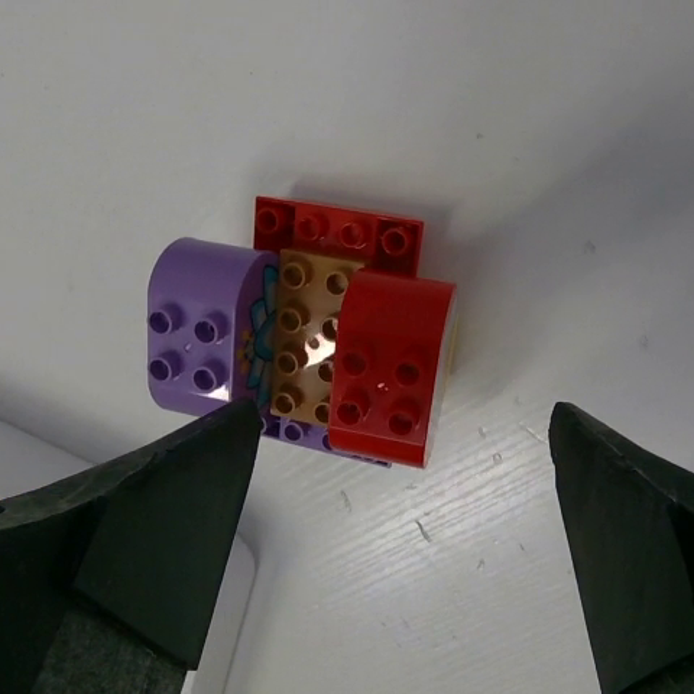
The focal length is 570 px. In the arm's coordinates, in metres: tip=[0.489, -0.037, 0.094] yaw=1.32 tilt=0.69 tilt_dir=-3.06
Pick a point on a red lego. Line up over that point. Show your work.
Red lego: pixel (396, 328)
Going straight down, the gripper lands at: (424, 390)
Error right in the picture ≈ -0.009 m
Error up in the picture ≈ 0.017 m
Picture right, in the arm's axes = (cos(yaw), sin(yaw)) = (cos(1.32), sin(1.32)) = (0.248, 0.969)
Picture up, in the arm's axes = (-sin(yaw), cos(yaw)) = (-0.969, 0.248)
Move = error right × picture right + error up × picture up = -0.009 × (0.248, 0.969) + 0.017 × (-0.969, 0.248) = (-0.019, -0.005) m
Target = tip + move = (0.489, -0.037) + (-0.019, -0.005) = (0.470, -0.042) m
Length of the move = √((-0.019)² + (-0.005)²) = 0.01965 m
Lined up to begin with (within 0.02 m)? 0.01965 < 0.02, so yes
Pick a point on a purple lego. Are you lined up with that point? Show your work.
Purple lego: pixel (210, 289)
Going straight down, the gripper lands at: (424, 390)
Error right in the picture ≈ -0.068 m
Error up in the picture ≈ 0.028 m
Picture right, in the arm's axes = (cos(yaw), sin(yaw)) = (cos(1.32), sin(1.32)) = (0.248, 0.969)
Picture up, in the arm's axes = (-sin(yaw), cos(yaw)) = (-0.969, 0.248)
Move = error right × picture right + error up × picture up = -0.068 × (0.248, 0.969) + 0.028 × (-0.969, 0.248) = (-0.044, -0.059) m
Target = tip + move = (0.489, -0.037) + (-0.044, -0.059) = (0.445, -0.096) m
Length of the move = √((-0.044)² + (-0.059)²) = 0.074 m
Lined up (within 0.02 m)? 0.074 ≥ 0.02, so no
